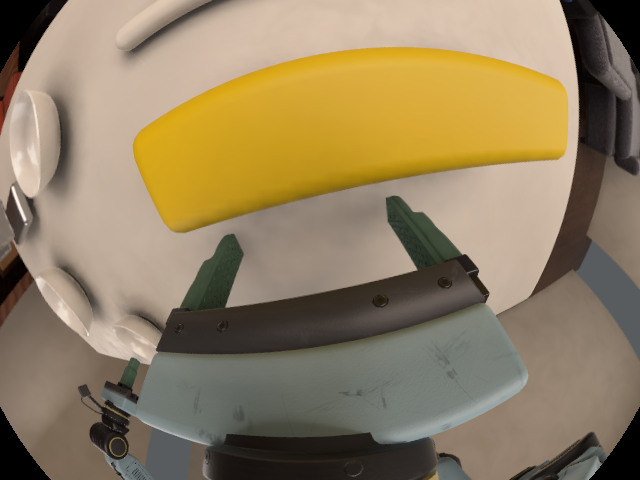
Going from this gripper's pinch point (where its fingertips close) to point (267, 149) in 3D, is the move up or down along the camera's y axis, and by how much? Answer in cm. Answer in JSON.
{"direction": "up", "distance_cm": 1.8}

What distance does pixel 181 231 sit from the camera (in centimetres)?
7.7

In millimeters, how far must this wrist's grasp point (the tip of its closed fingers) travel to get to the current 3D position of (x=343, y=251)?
54

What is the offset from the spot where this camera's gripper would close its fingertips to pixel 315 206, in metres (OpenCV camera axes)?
(0.003, -0.017, 0.017)

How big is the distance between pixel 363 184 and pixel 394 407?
0.218 ft

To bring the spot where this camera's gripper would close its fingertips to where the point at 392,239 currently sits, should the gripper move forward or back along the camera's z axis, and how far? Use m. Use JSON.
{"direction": "forward", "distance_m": 0.038}

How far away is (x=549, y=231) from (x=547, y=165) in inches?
4.84

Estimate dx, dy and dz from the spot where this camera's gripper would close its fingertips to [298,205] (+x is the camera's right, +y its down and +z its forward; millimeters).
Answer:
(-10, -18, 16)

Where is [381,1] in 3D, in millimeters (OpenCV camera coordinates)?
(43, -169, 81)

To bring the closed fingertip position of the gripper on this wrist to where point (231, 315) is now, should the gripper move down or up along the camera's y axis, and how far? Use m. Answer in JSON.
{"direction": "down", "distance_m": 0.035}

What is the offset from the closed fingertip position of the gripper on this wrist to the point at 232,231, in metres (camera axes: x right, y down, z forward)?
(-0.068, 0.002, 0.025)

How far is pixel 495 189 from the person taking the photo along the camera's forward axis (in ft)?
0.541

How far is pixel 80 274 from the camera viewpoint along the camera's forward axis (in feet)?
0.651

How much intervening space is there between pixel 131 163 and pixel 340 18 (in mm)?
203

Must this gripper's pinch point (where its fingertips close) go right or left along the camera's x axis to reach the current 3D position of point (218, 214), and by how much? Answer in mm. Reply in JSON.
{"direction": "left", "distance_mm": 30}

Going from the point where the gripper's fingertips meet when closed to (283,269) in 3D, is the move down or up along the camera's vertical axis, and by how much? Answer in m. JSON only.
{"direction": "down", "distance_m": 0.037}

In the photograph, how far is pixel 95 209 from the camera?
0.149 metres

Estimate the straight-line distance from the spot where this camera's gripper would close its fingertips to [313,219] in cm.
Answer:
2.4

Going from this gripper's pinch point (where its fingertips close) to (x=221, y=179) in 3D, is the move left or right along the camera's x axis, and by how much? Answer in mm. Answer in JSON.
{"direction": "left", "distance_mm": 25}

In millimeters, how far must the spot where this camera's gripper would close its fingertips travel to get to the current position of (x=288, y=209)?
29
